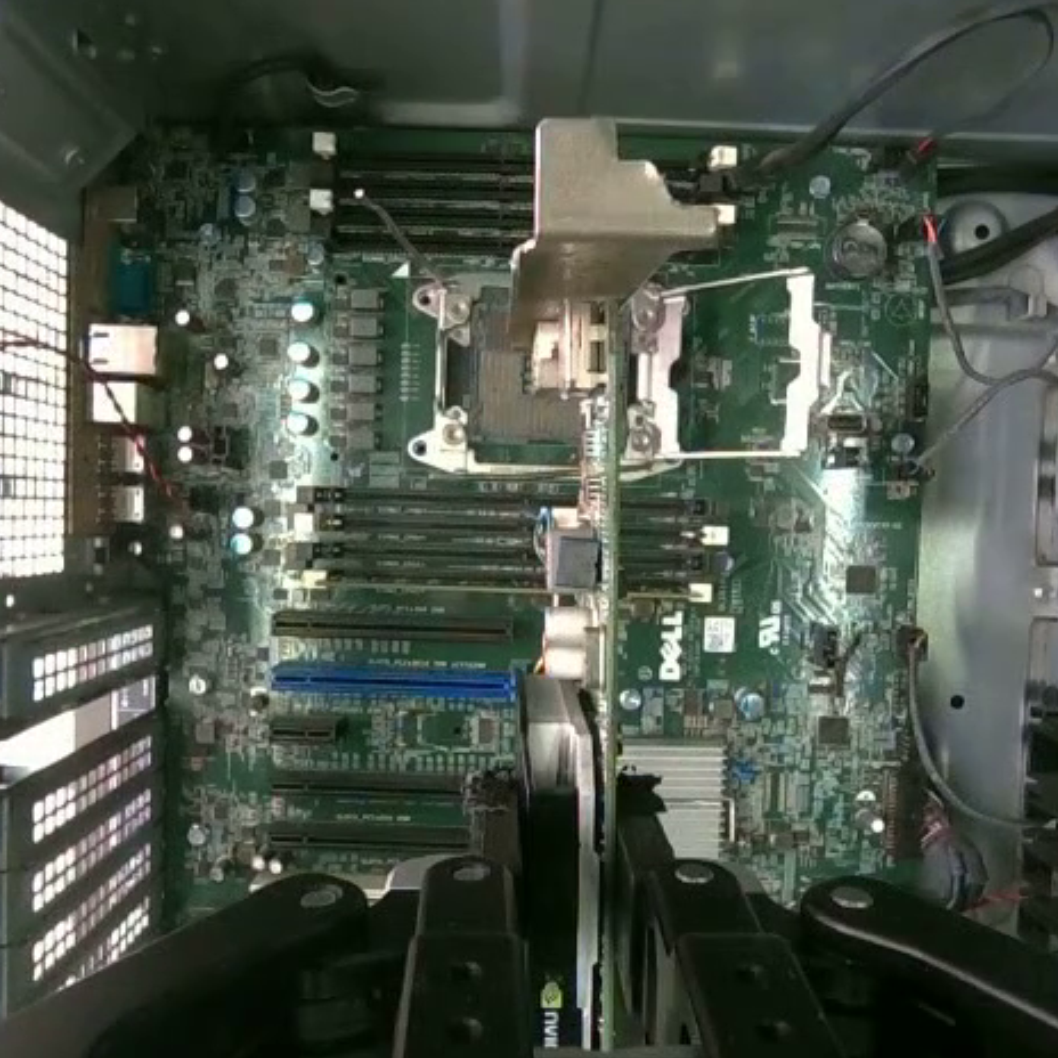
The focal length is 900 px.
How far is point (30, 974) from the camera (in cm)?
24.7
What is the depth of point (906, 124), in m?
0.312
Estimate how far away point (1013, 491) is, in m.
0.348
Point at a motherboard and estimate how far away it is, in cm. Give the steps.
Position in the image: (422, 511)
Edges: (151, 523), (917, 530)
Apparent span = √((917 - 151)² + (530 - 523)²) = 766 px
Real span ≈ 28.8 cm
Distance = focal length × real span / apparent span = 900 × 28.8 / 766 = 33.8 cm
